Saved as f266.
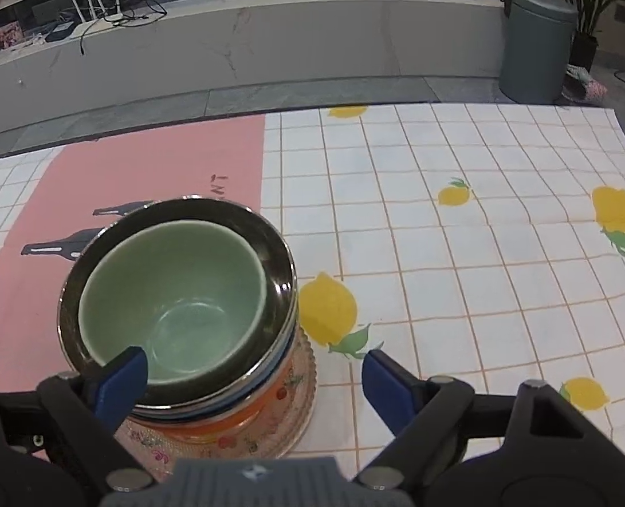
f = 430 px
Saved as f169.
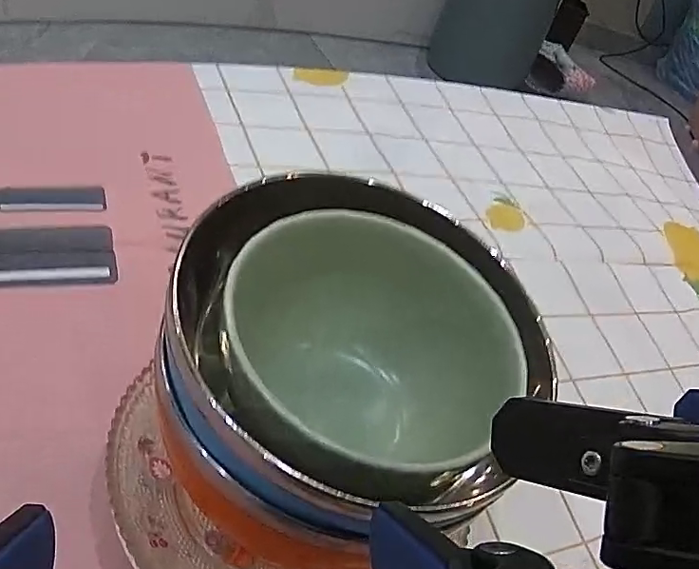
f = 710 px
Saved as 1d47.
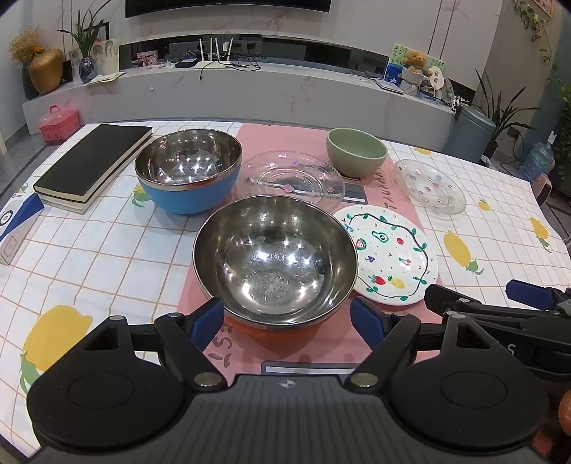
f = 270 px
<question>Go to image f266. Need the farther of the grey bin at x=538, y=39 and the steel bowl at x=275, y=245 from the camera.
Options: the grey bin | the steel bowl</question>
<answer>the grey bin</answer>
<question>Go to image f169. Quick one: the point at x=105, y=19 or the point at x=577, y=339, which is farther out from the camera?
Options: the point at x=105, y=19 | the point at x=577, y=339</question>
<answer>the point at x=105, y=19</answer>
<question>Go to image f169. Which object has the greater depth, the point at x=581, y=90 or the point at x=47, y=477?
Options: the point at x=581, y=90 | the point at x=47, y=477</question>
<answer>the point at x=581, y=90</answer>
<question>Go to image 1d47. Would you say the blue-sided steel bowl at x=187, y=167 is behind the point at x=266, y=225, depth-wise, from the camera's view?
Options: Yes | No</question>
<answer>Yes</answer>
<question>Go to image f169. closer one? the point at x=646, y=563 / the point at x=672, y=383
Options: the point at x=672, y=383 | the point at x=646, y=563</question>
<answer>the point at x=646, y=563</answer>
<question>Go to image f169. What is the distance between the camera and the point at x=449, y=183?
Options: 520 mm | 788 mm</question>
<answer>520 mm</answer>
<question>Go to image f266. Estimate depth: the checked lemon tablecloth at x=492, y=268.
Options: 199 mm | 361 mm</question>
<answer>361 mm</answer>
